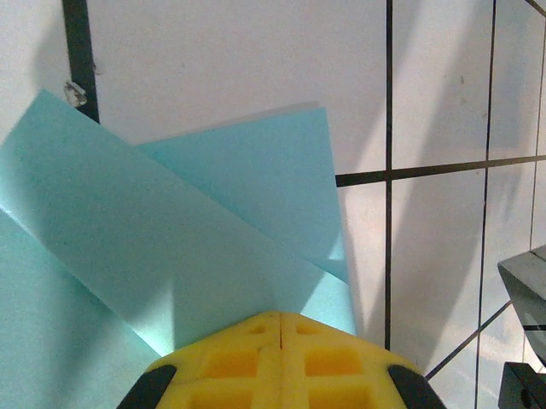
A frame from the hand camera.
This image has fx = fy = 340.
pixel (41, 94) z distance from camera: 57 millimeters.
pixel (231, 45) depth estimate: 80 millimeters.
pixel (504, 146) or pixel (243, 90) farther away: Pixel (504, 146).
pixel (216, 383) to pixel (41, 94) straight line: 58 millimeters.
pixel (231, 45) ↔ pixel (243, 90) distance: 11 millimeters.
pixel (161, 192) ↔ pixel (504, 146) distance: 217 millimeters.
